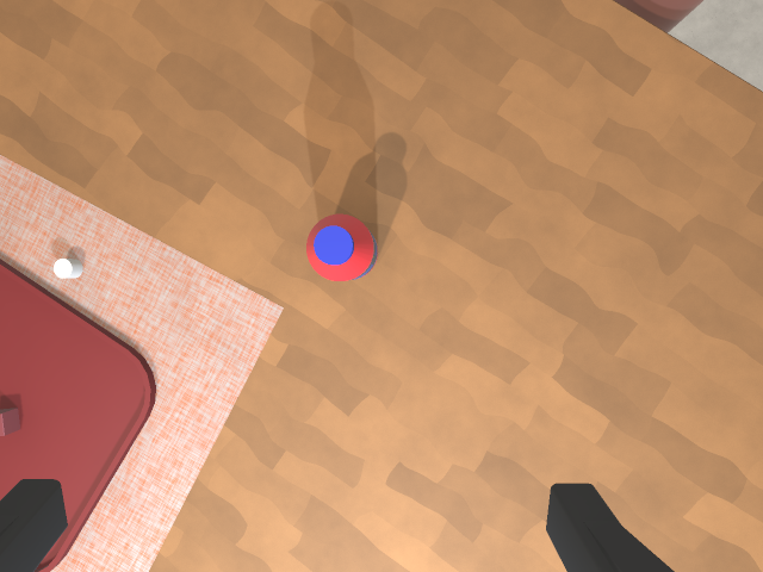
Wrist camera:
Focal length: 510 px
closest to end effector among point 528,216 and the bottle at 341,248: bottle at 341,248
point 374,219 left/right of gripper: right
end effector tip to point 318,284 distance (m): 0.420
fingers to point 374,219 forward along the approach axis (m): 0.424
